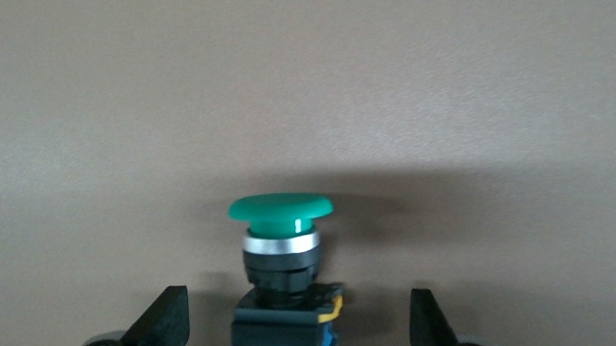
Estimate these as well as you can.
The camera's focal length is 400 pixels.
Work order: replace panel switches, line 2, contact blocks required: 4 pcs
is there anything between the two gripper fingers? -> Yes, there is.
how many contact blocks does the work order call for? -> 4 pcs
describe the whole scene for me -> A green mushroom-head push button with a silver collar and black body sits in front of a plain greyish-beige surface. Two black gripper fingertips come in from the bottom edge, one on each side of it. Small yellow and blue parts show at the base of the button, and soft shadows fall to its right.
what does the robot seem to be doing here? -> Lining up to grasp a push button
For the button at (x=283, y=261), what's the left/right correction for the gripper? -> For the button at (x=283, y=261): 0.6cm left.
